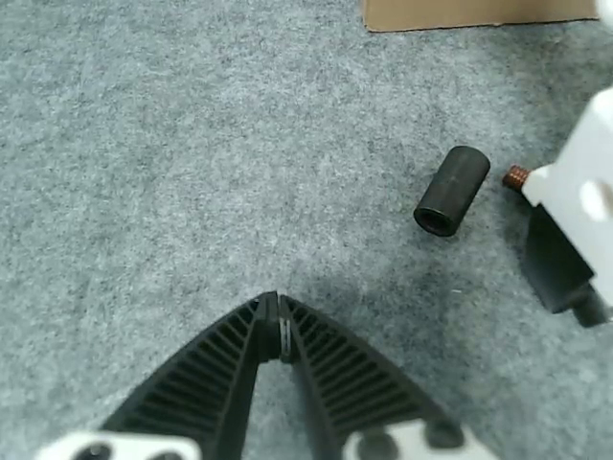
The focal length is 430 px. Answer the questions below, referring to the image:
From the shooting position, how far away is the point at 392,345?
0.525 feet

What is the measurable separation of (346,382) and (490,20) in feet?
0.67

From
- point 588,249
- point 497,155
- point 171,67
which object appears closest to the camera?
point 588,249

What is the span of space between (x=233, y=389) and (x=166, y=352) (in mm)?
80

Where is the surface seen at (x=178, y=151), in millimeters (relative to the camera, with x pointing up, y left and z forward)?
(35, 56, 194)

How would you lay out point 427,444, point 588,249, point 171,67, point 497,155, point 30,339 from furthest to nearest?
point 171,67
point 497,155
point 30,339
point 588,249
point 427,444

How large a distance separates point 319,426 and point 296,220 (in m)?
0.10

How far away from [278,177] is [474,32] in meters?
0.13

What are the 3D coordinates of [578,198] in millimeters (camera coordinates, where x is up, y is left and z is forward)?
(9, -79, 124)

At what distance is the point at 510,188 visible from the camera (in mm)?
183

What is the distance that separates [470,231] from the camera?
0.581 feet

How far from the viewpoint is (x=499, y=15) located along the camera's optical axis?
0.21 m

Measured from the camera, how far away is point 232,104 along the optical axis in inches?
8.03

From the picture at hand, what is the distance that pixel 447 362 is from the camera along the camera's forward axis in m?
0.16

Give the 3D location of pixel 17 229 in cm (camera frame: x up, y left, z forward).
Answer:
(0.0, 12.0, 18.1)

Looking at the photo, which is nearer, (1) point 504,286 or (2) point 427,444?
(2) point 427,444

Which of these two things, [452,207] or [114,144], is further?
[114,144]

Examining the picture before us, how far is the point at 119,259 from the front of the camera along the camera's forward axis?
0.573 feet

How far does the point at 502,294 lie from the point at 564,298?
2.3cm

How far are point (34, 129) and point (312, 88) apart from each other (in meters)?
0.13

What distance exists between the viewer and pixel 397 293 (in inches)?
6.60

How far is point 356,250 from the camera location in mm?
175

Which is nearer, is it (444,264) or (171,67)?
(444,264)
